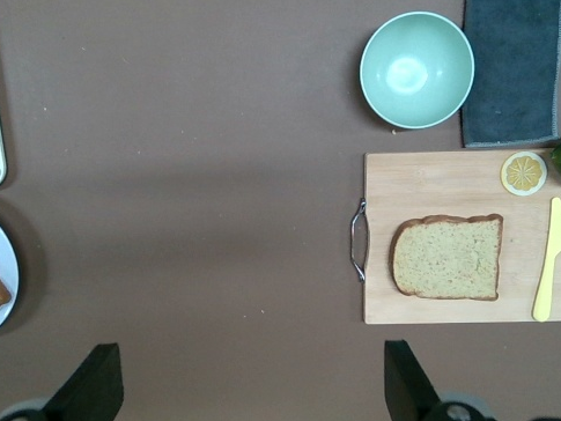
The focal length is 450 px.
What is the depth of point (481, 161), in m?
0.578
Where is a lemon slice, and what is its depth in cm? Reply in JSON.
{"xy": [524, 169], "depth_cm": 57.5}
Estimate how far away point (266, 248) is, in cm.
61.3
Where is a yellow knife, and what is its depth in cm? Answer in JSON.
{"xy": [556, 227], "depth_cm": 58.9}
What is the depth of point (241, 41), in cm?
56.9
